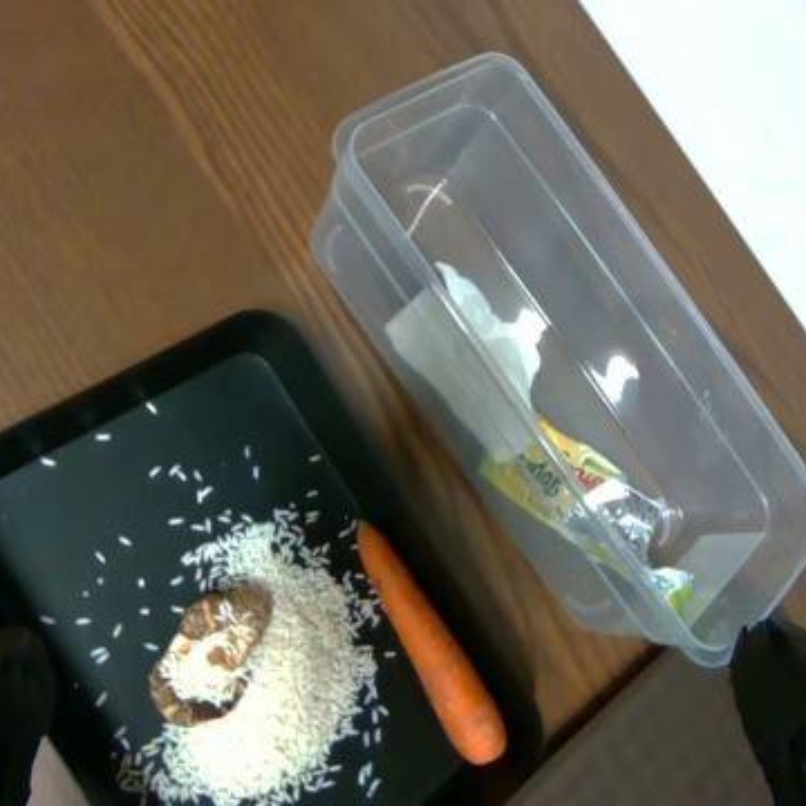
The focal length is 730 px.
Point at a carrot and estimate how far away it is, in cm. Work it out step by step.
Position in the image: (462, 701)
Opposite edges: (373, 527), (491, 759)
Span in the image = √((491 − 373)² + (759 − 527)²) = 260 px
Actual span ≈ 13.1 cm
Distance from the camera = focal length × actual span ÷ span in the image = 730 × 13.1 ÷ 260 = 36.8 cm
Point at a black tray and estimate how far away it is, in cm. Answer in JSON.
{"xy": [19, 516], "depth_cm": 34.0}
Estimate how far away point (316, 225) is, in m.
0.405
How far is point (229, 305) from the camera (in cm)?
40.5
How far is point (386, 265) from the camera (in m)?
0.361
